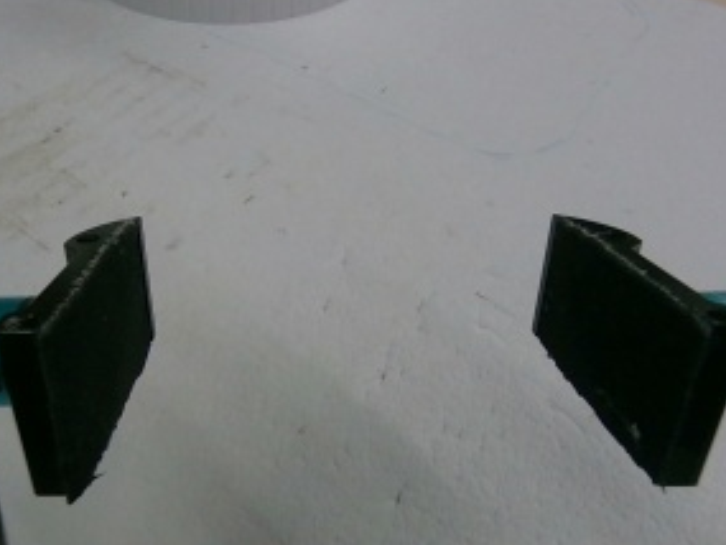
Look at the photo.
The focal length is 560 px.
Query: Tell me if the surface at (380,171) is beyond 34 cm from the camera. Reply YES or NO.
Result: NO
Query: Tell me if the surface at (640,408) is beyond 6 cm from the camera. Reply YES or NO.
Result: YES
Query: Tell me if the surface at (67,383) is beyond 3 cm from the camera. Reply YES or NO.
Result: YES
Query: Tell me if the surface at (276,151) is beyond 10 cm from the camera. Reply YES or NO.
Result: YES
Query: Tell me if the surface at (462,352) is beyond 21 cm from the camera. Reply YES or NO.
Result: NO
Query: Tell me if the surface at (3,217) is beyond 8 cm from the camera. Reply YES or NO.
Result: YES
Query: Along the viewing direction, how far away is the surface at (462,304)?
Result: approximately 17.1 cm
